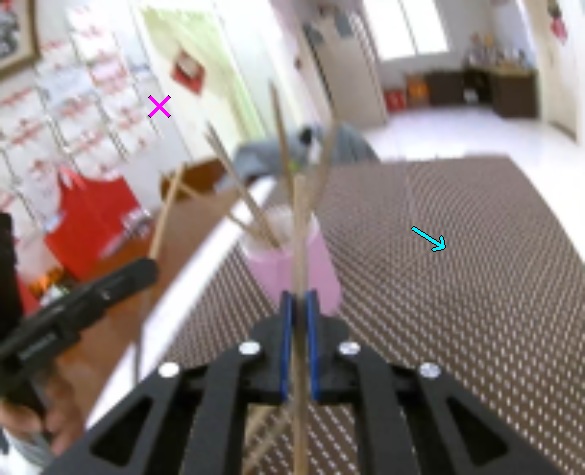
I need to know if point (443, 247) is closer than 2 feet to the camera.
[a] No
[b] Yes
b
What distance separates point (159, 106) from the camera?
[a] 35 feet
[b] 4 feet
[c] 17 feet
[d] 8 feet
b
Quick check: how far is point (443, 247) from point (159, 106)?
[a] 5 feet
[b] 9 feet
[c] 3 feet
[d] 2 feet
a
